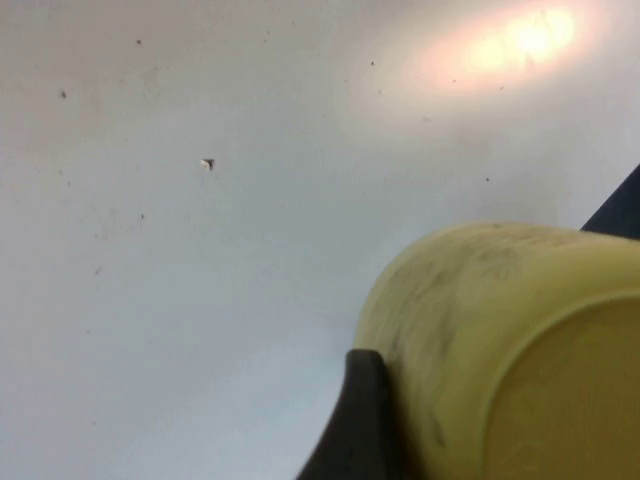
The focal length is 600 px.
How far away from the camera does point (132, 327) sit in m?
0.277

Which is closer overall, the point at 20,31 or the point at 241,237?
the point at 20,31

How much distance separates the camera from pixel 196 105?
0.296m

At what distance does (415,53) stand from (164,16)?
0.177 meters

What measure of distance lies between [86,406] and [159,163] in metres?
0.113

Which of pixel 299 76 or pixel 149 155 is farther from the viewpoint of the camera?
pixel 299 76

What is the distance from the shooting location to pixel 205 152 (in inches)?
11.77

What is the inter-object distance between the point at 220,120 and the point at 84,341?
124 mm

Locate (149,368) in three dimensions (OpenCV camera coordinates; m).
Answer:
(-0.077, 0.056, 0.281)

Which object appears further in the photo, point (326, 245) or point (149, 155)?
point (326, 245)

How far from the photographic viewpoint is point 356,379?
0.099 m

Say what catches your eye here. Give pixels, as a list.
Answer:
- cup (500, 351)

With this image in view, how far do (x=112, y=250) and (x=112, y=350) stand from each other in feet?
0.147

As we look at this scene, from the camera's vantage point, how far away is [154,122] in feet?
0.928

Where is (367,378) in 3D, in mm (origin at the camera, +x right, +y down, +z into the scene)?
(8, 21, 99)

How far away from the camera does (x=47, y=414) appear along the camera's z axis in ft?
0.832

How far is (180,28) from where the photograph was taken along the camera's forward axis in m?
0.292

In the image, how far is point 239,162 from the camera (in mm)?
311
